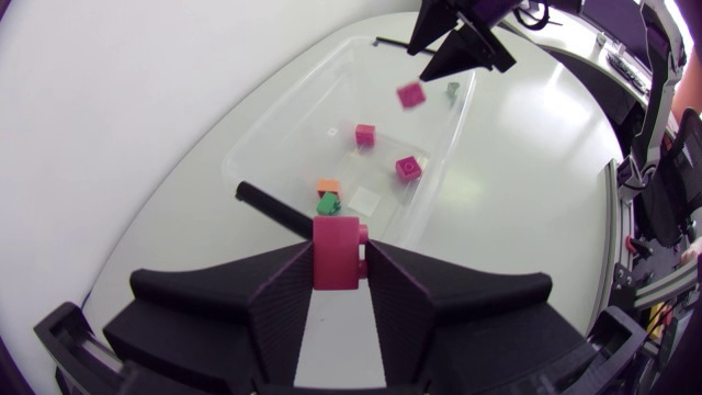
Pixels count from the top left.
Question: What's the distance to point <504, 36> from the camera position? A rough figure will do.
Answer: Somewhere near 26 inches.

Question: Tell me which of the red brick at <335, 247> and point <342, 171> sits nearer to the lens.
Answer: The red brick at <335, 247>, by the look of it.

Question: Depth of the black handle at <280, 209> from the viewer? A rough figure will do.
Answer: Roughly 7 inches.

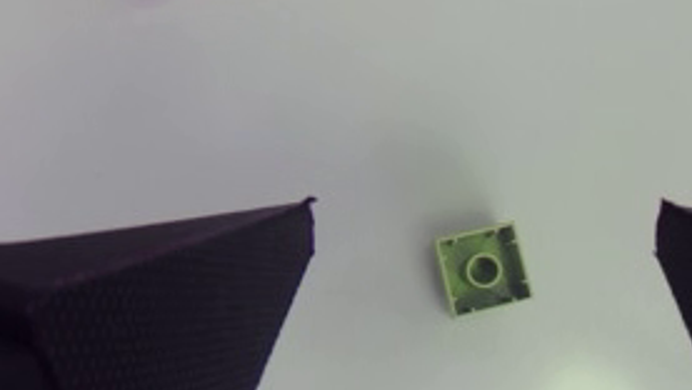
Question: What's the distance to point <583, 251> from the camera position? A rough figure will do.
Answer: Somewhere near 14 inches.

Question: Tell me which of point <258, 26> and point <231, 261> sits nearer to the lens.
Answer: Point <231, 261>, by the look of it.

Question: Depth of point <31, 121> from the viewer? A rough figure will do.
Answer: Roughly 16 inches.

